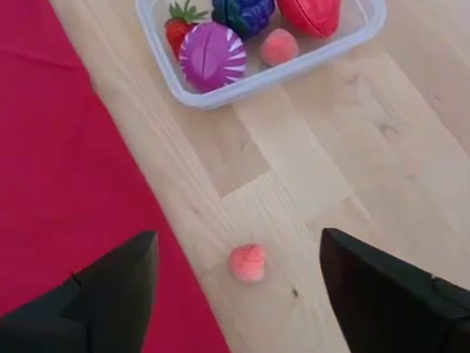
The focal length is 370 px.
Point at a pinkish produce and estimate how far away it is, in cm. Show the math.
Pixel: (212, 50)
Edges: (180, 66), (242, 43)
Size in pixels = sqrt((242 - 180)^2 + (66 - 43)^2) = 66 px
Real size: about 5.1 cm
Depth = focal length * real size / size in pixels = 370 * 5.1 / 66 = 28.6 cm
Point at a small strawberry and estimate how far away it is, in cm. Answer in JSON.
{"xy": [186, 16], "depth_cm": 30.8}
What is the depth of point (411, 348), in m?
0.066
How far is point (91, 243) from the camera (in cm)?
30.2
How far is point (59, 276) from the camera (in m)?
0.297
